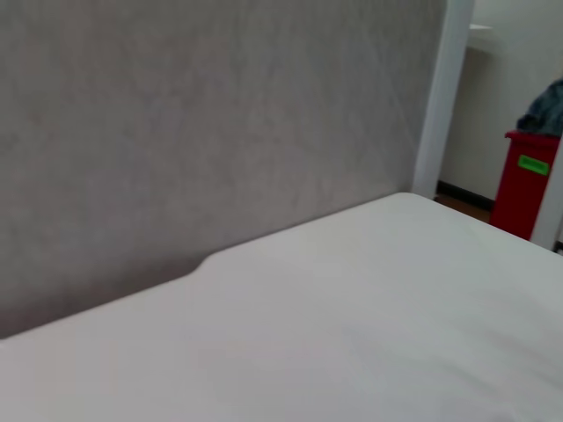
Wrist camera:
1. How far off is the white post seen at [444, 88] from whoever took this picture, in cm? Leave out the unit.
89.2
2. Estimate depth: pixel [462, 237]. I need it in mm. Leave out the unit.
763
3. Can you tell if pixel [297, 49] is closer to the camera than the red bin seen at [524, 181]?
Yes.
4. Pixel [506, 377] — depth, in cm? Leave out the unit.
50.1
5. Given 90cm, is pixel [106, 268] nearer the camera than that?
Yes.
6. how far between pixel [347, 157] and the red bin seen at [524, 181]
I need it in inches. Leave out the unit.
61.7
